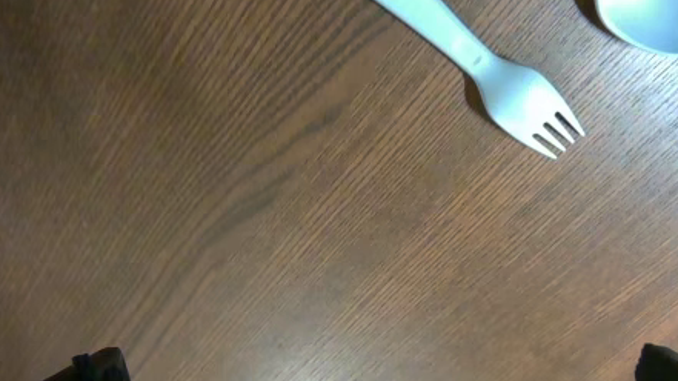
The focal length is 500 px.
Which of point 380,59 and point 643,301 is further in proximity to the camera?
point 643,301

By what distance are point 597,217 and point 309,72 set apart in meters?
0.155

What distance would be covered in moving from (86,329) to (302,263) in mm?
122

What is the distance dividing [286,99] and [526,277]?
15.3cm

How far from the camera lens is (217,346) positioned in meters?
0.276

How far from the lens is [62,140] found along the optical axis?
21.9 centimetres

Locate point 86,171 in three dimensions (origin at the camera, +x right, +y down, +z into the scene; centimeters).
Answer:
(-11.0, -0.8, 22.6)

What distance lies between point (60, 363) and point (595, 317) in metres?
0.298

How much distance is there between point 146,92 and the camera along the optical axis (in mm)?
209

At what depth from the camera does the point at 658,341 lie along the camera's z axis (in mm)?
278

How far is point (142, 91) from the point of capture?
0.208 metres

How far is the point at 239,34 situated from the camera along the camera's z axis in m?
0.197

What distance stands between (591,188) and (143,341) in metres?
0.244

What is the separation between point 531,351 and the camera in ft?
0.921

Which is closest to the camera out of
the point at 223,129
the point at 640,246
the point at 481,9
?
the point at 481,9

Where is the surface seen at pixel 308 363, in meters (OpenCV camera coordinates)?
(-0.017, 0.098, 0.284)

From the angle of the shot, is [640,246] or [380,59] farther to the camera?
[640,246]

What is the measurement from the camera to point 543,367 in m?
0.288

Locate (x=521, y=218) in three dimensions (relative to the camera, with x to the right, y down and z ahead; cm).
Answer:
(8.9, 1.4, 23.8)

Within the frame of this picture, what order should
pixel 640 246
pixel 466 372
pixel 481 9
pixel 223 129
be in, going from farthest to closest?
1. pixel 466 372
2. pixel 640 246
3. pixel 223 129
4. pixel 481 9

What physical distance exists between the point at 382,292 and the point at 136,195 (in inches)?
5.04

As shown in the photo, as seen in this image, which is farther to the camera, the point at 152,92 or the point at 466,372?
the point at 466,372

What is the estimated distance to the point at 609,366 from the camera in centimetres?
28.8
